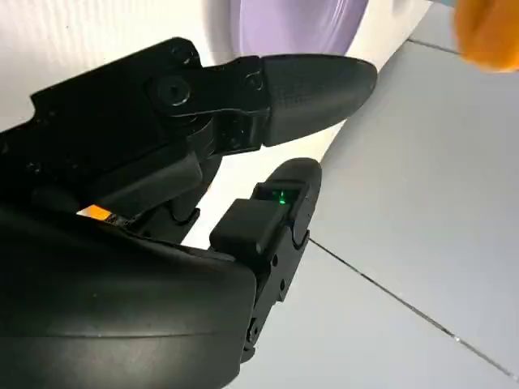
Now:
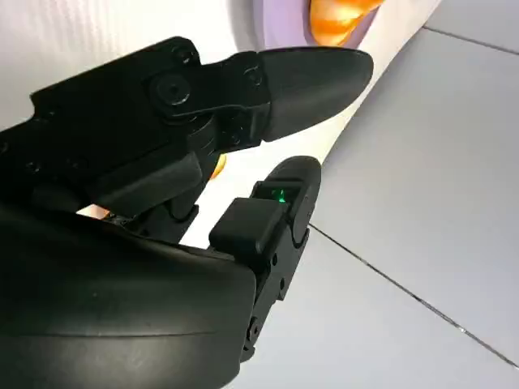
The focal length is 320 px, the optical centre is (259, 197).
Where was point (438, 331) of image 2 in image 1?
[431, 338]
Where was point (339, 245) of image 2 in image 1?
[332, 254]
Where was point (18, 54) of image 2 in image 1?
[9, 94]
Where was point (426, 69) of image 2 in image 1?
[413, 80]
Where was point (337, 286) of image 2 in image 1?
[332, 295]
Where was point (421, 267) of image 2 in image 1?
[413, 274]
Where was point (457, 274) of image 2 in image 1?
[449, 281]
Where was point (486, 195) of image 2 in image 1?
[474, 203]
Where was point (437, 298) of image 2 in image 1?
[429, 305]
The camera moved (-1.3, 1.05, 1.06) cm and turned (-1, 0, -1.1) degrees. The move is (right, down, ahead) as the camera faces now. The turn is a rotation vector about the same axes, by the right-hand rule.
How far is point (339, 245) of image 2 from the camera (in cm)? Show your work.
Same point in image 1: (332, 254)
Lens distortion: small
Without the rotation = (332, 254) rotated by (1, 0, 1.1) degrees = (331, 250)
Shift in x = 331 − 339 = -8 px, too small to triangulate
Depth by eye ≈ 61.7 cm
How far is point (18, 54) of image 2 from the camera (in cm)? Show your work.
Same point in image 1: (9, 94)
Lens distortion: small
Without the rotation = (9, 94) rotated by (1, 0, 1.1) degrees = (10, 83)
Shift in y = 83 − 54 = 29 px
Pixels from centre = 83 − 197 = -114 px
Depth = (focal length × move down − pixels from centre × move ahead) ÷ shift = (320 × 1.05 − (-114) × 1.06) ÷ 29 = (336 − (-120.84)) ÷ 29 = 456.84 ÷ 29 = 15.8 cm
